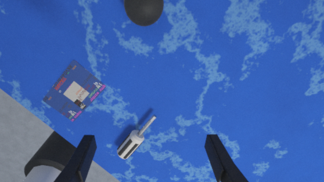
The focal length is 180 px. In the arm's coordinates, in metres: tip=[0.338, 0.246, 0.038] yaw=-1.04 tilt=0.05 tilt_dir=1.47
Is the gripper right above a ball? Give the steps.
Ball: at (143, 3)
Spot straight below the gripper: (154, 74)
Offset right in the picture ≈ -0.010 m
Offset up in the picture ≈ 0.082 m
Picture right, in the arm's axes = (cos(yaw), sin(yaw)) = (cos(-1.04), sin(-1.04)) = (0.506, -0.862)
Picture up, in the arm's axes = (-sin(yaw), cos(yaw)) = (0.862, 0.506)
Move = offset right × picture right + offset up × picture up = -0.010 × (0.506, -0.862) + 0.082 × (0.862, 0.506) = (0.066, 0.050) m
Goal = tip + move = (0.338, 0.246) + (0.066, 0.050) = (0.404, 0.296) m
Length of the move = √(0.066² + 0.050²) = 0.083 m
Lined up (within 0.02 m)? 0.083 ≥ 0.02, so no
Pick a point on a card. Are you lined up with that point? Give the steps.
Card: at (73, 91)
Spot straight below the gripper: (154, 74)
Offset right in the picture ≈ -0.115 m
Offset up in the picture ≈ -0.025 m
Picture right, in the arm's axes = (cos(yaw), sin(yaw)) = (cos(-1.04), sin(-1.04)) = (0.506, -0.862)
Picture up, in the arm's axes = (-sin(yaw), cos(yaw)) = (0.862, 0.506)
Move = offset right × picture right + offset up × picture up = -0.115 × (0.506, -0.862) + (-0.025) × (0.862, 0.506) = (-0.080, 0.086) m
Goal = tip + move = (0.338, 0.246) + (-0.080, 0.086) = (0.258, 0.332) m
Length of the move = √((-0.080)² + 0.086²) = 0.117 m
Lined up (within 0.02 m)? 0.117 ≥ 0.02, so no
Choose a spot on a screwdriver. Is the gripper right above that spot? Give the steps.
Screwdriver: at (133, 140)
Spot straight below the gripper: (154, 74)
Offset right in the picture ≈ -0.030 m
Offset up in the picture ≈ -0.095 m
Picture right, in the arm's axes = (cos(yaw), sin(yaw)) = (cos(-1.04), sin(-1.04)) = (0.506, -0.862)
Picture up, in the arm's axes = (-sin(yaw), cos(yaw)) = (0.862, 0.506)
Move = offset right × picture right + offset up × picture up = -0.030 × (0.506, -0.862) + (-0.095) × (0.862, 0.506) = (-0.097, -0.022) m
Goal = tip + move = (0.338, 0.246) + (-0.097, -0.022) = (0.241, 0.224) m
Length of the move = √((-0.097)² + (-0.022)²) = 0.099 m
Lined up (within 0.02 m)? 0.099 ≥ 0.02, so no
